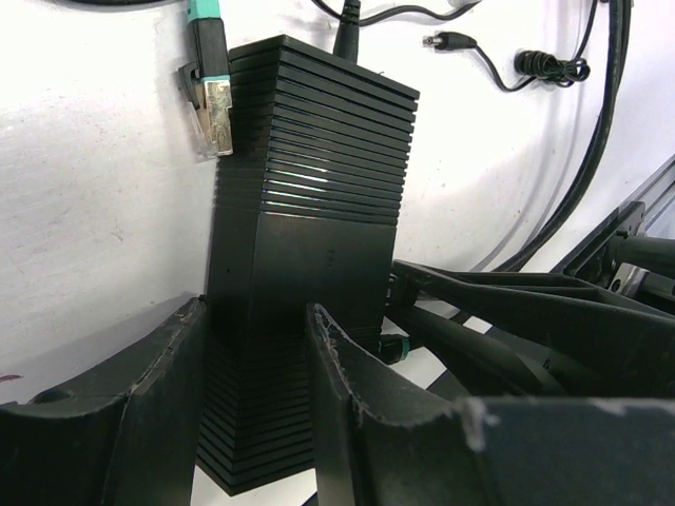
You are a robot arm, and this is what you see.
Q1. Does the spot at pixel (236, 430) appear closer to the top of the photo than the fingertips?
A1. No

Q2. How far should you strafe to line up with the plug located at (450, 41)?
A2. Right by 0.088 meters

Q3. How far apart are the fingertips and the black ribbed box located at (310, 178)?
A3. About 0.046 meters

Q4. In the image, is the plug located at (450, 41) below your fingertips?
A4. No

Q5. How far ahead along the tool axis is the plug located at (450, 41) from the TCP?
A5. About 0.135 meters

